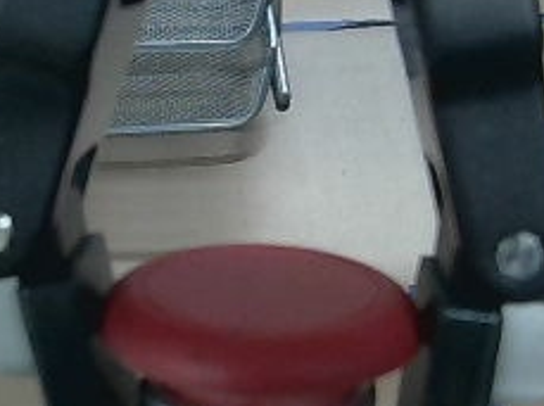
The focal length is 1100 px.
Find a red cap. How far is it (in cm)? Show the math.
Pixel: (260, 338)
Edge pixels: (103, 337), (419, 337)
Apparent size = 419 - 103 = 316 px
Physical size: about 3.7 cm
Depth = focal length * physical size / apparent size = 1100 * 3.7 / 316 = 12.9 cm
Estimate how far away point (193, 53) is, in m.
0.76
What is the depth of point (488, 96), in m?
0.11
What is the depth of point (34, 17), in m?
0.12
